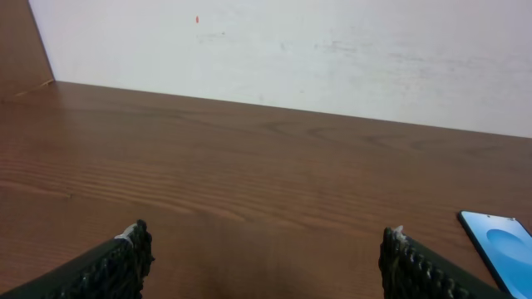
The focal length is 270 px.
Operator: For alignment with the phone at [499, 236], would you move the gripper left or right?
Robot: right
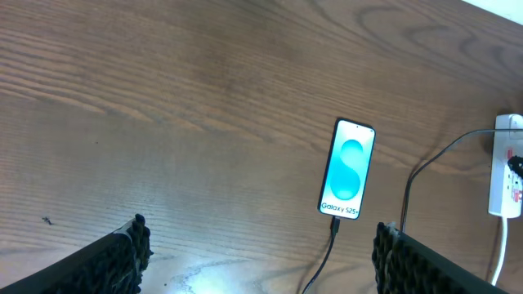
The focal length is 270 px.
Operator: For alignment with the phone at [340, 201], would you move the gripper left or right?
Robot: right
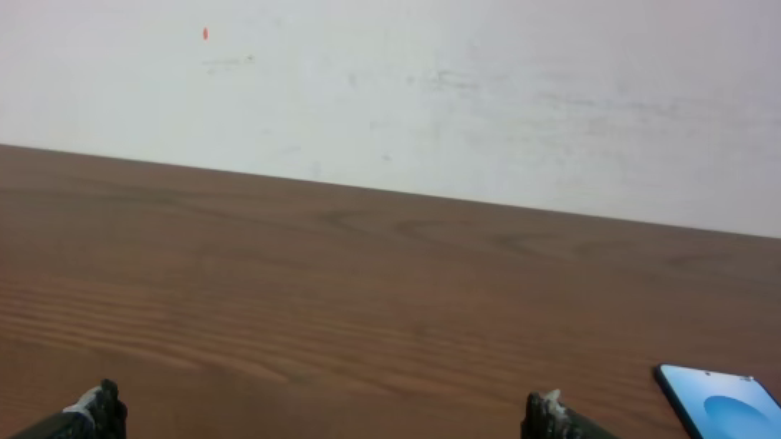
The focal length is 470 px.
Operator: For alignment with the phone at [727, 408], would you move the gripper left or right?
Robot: right
